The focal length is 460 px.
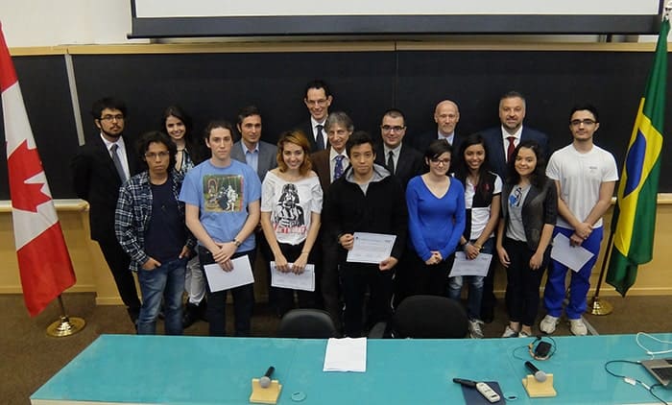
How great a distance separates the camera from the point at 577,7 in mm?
3328

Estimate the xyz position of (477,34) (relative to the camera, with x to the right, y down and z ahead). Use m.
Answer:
(1.03, -1.22, 3.37)

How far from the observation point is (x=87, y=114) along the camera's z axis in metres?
3.62

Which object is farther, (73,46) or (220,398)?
(73,46)

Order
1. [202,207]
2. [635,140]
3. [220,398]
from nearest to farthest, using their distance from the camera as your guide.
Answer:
[220,398] < [202,207] < [635,140]

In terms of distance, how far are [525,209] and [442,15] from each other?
1.50m

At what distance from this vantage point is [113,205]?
321cm

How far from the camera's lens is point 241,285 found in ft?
9.57

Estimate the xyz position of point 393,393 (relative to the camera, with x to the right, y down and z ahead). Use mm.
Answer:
(220, 736, 1794)

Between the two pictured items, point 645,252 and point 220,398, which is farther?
point 645,252

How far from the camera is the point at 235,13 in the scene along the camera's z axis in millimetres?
3332

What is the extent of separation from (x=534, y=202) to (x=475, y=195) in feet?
1.19

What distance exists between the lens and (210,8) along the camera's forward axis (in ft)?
10.9

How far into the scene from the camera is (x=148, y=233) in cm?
276

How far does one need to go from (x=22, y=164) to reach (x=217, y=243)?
5.16 feet

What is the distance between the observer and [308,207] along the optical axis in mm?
2877

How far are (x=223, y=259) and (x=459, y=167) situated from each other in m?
1.63

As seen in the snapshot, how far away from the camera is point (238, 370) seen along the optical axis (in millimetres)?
1928

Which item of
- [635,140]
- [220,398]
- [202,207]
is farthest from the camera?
[635,140]

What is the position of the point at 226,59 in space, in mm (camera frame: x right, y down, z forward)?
(-830, -1077, 3512)

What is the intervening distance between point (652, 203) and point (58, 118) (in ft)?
14.8

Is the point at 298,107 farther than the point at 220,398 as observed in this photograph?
Yes

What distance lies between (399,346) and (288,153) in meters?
1.30
